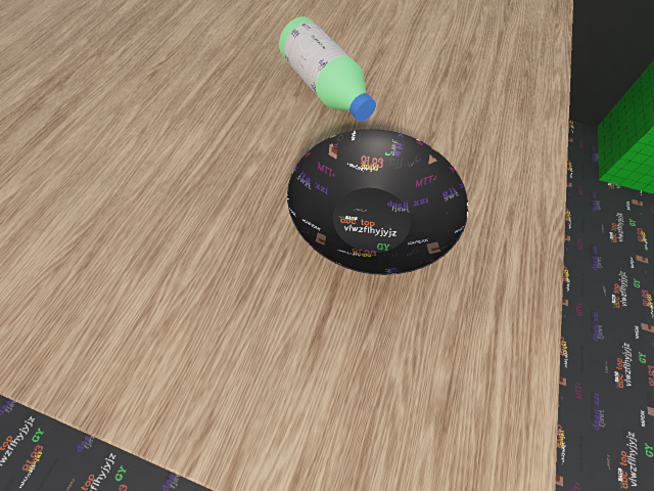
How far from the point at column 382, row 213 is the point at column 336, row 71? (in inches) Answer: 7.2
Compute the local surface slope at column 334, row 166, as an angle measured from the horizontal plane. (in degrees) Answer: 42
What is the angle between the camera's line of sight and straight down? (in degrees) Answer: 30
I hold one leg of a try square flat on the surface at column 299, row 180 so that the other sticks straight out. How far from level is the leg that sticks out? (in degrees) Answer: 37
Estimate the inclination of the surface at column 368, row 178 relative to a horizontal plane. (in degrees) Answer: 36
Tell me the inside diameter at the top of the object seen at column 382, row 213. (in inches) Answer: 6.9
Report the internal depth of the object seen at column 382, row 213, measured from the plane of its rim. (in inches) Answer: 1.7
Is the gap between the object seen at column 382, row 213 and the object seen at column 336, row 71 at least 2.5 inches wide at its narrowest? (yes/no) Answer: no
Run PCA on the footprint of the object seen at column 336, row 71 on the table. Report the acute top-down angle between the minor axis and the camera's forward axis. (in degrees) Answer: 59
